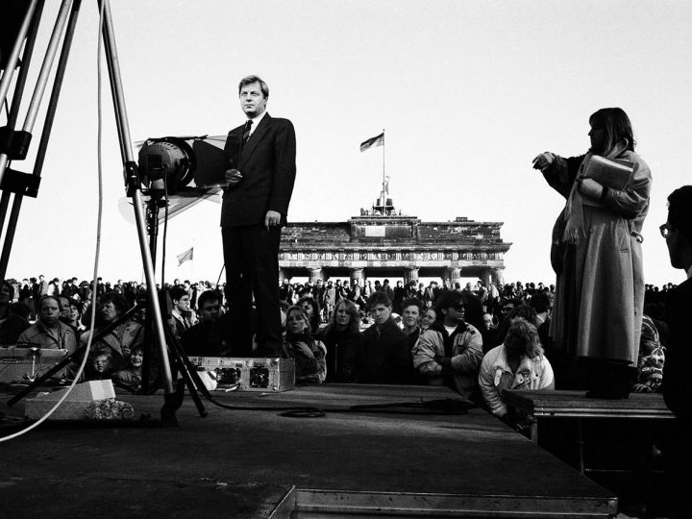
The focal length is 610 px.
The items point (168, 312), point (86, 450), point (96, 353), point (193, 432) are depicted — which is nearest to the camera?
point (86, 450)

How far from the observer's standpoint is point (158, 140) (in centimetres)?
292

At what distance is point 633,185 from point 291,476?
2.39 meters

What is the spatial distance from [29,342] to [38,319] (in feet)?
1.30

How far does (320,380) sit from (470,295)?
2246mm

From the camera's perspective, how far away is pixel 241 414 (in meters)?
2.58

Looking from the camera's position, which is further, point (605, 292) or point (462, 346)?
point (462, 346)

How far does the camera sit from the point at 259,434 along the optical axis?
2.04 metres

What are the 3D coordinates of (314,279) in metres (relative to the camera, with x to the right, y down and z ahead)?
(-2.37, 1.49, 46.45)

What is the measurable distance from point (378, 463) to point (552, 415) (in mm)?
1448

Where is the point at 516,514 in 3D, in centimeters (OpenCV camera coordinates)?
(35, 52, 124)

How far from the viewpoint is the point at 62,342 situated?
635 cm

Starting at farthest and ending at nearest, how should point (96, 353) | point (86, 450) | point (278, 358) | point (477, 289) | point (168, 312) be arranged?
1. point (477, 289)
2. point (96, 353)
3. point (278, 358)
4. point (168, 312)
5. point (86, 450)

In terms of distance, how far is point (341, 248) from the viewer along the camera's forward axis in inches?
1846

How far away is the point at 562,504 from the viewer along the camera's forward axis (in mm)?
1239

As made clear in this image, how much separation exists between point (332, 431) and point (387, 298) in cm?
433

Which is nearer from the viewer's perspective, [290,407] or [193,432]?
[193,432]

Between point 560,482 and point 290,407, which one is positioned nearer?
point 560,482

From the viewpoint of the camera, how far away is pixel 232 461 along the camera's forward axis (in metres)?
1.56

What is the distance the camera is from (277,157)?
13.0 feet

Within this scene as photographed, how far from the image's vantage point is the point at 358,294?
26.2 m

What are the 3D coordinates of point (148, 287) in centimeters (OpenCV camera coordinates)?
(-73, 11, 228)

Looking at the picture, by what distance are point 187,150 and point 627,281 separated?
2.23 meters
